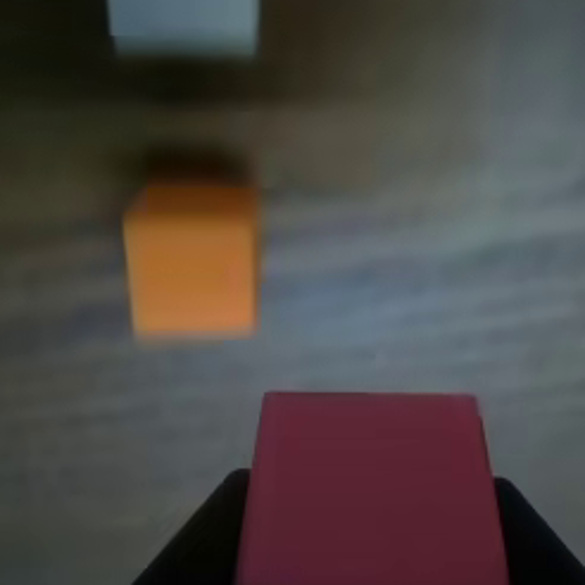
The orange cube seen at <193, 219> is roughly 2.7 cm across.
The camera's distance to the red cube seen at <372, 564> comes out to 7.2 cm.
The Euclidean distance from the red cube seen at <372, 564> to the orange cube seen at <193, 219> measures 9.9 cm.
